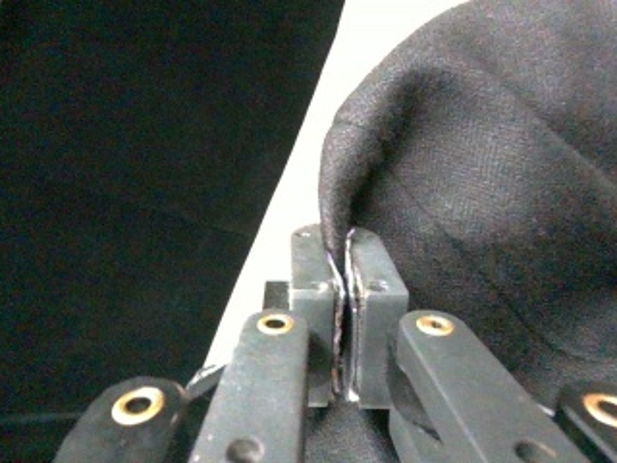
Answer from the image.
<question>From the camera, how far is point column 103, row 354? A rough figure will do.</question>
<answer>about 1.2m</answer>
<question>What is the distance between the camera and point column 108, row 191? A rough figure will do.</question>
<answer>about 1.0m</answer>
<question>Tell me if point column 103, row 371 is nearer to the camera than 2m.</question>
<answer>yep</answer>
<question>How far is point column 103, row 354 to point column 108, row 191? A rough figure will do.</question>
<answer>about 0.5m</answer>
